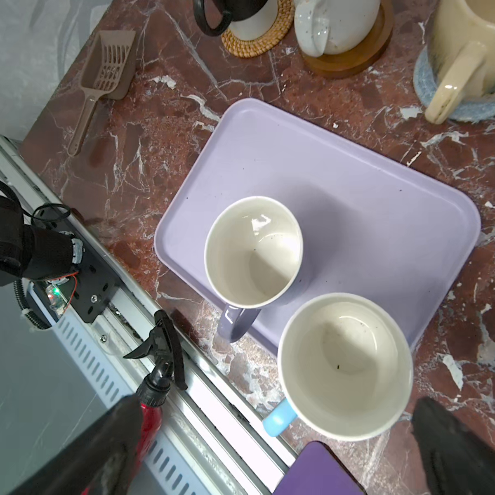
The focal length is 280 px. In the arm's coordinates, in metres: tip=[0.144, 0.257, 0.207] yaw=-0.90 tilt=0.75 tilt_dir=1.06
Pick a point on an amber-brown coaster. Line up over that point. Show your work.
Amber-brown coaster: at (337, 66)
Going straight down, the gripper lands at: (335, 347)
Offset right in the image ≈ 0.019 m
Offset up in the image ≈ 0.291 m
Image right, in the arm's axes = (cos(yaw), sin(yaw)) = (cos(-0.90), sin(-0.90)) = (0.622, -0.783)
Image up, in the arm's axes = (-sin(yaw), cos(yaw)) = (0.783, 0.622)
Move = offset right × image right + offset up × image up = 0.019 × (0.622, -0.783) + 0.291 × (0.783, 0.622) = (0.240, 0.166) m
New position = tip + move = (0.144, 0.257) + (0.240, 0.166) = (0.384, 0.423) m
Length of the move = √(0.240² + 0.166²) = 0.292 m
Lined up before the move (within 0.02 m)? 0.292 ≥ 0.02, so no
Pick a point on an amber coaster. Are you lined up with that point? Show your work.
Amber coaster: at (240, 48)
Going straight down, the gripper lands at: (335, 347)
Offset right in the image ≈ -0.106 m
Offset up in the image ≈ 0.360 m
Image right, in the arm's axes = (cos(yaw), sin(yaw)) = (cos(-0.90), sin(-0.90)) = (0.622, -0.783)
Image up, in the arm's axes = (-sin(yaw), cos(yaw)) = (0.783, 0.622)
Move = offset right × image right + offset up × image up = -0.106 × (0.622, -0.783) + 0.360 × (0.783, 0.622) = (0.216, 0.307) m
New position = tip + move = (0.144, 0.257) + (0.216, 0.307) = (0.360, 0.564) m
Length of the move = √(0.216² + 0.307²) = 0.375 m
Lined up (within 0.02 m)? 0.375 ≥ 0.02, so no
